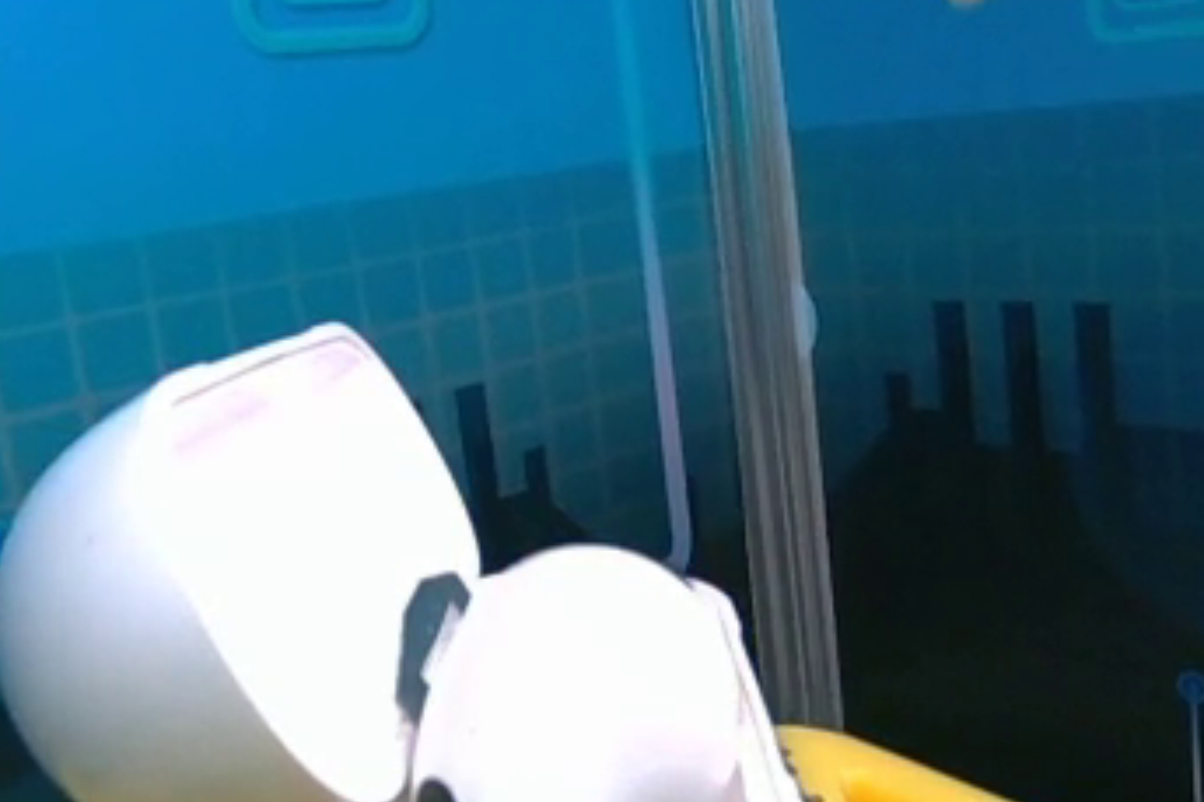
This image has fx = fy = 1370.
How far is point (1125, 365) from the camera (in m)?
0.72
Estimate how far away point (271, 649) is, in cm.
6.0
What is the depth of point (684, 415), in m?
0.84
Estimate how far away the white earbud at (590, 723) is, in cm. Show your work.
Real size ≈ 1.5 cm
Edge pixels: (421, 723), (736, 723)
Apparent size = 736 - 421 = 315 px
Depth = focal length · real size / apparent size = 1370 · 1.5 / 315 = 6.5 cm
